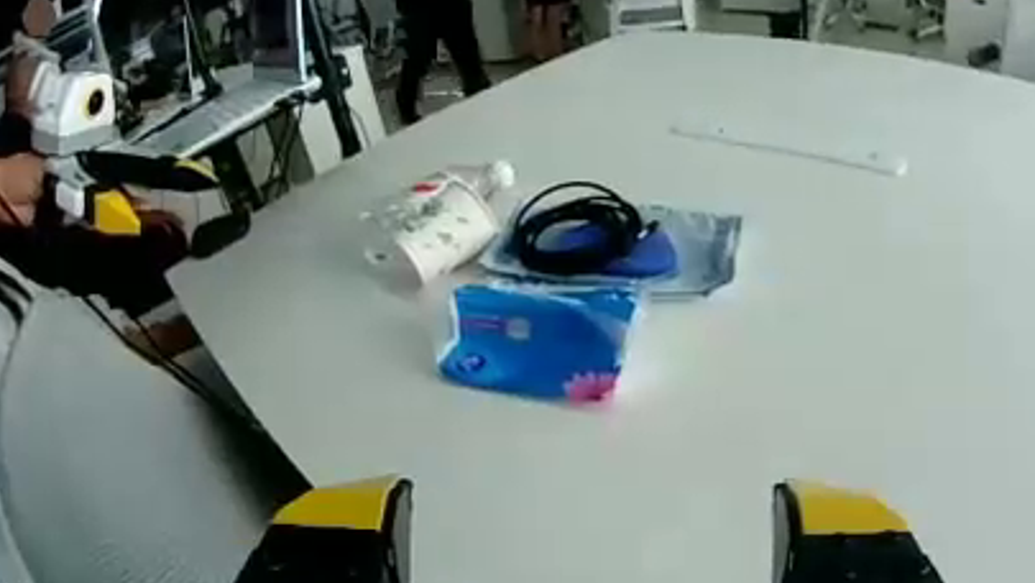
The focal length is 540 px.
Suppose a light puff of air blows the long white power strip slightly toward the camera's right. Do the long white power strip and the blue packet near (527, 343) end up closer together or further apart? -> further apart
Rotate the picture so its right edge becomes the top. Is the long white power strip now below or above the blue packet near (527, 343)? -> above
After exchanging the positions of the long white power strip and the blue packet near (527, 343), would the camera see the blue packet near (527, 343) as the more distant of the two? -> yes
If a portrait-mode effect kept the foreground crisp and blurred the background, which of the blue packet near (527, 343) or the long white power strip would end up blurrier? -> the long white power strip
